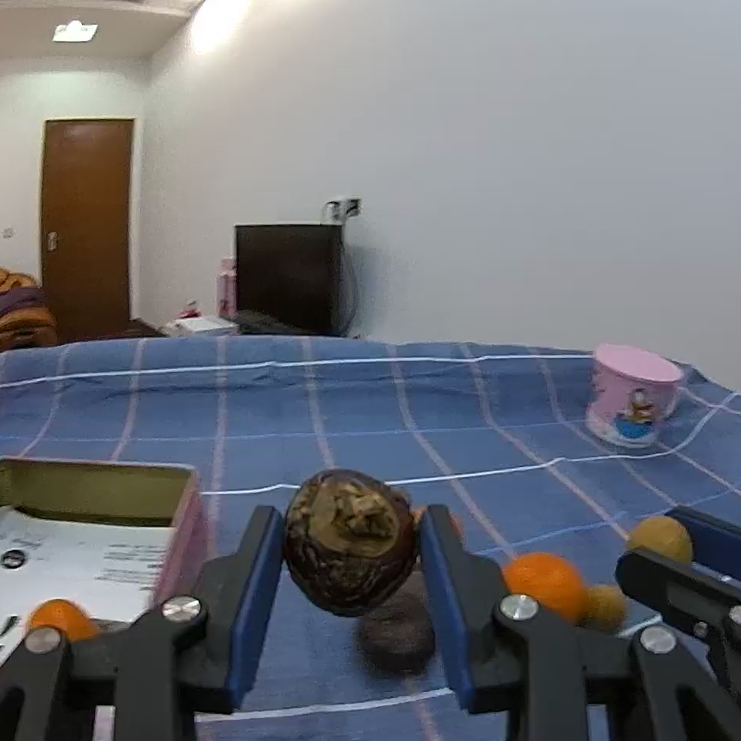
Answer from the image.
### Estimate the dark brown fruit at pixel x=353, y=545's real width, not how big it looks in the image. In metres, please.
The dark brown fruit at pixel x=353, y=545: about 0.036 m.

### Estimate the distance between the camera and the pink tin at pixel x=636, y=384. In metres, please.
0.400 m.

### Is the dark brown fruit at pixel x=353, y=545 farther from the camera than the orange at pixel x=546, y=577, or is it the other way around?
Looks like the orange.

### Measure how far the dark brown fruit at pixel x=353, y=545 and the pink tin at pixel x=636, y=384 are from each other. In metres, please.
The distance is about 0.402 m.

